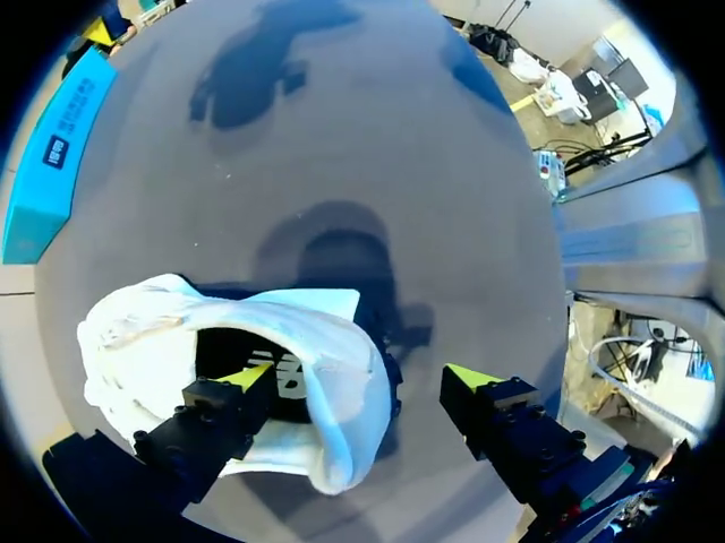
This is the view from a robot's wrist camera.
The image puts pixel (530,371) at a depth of 19.0 centimetres.
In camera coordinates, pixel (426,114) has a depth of 18.2 centimetres.
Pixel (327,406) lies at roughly 6.1 centimetres from the camera.
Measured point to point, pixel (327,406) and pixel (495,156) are 24.6 centimetres apart.
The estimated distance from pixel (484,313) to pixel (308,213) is 16.6 centimetres.
